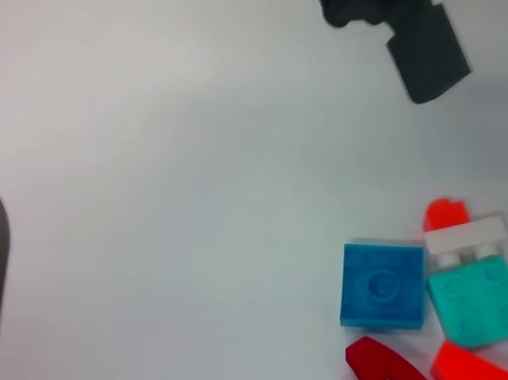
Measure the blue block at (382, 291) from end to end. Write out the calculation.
Real span ≈ 3.3 cm
Endpoints: (381, 329), (385, 246)
Span in pixels = √((385 - 381)² + (329 - 246)²) = 83 px
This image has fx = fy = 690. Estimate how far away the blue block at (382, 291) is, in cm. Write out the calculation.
Depth = focal length · real span / span in pixels = 690 · 3.3 / 83 = 27.4 cm
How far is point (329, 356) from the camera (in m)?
0.265
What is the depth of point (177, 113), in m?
0.310
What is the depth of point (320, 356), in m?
0.265
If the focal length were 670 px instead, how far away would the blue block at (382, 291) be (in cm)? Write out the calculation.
Depth = focal length · real span / span in pixels = 670 · 3.3 / 83 = 26.6 cm
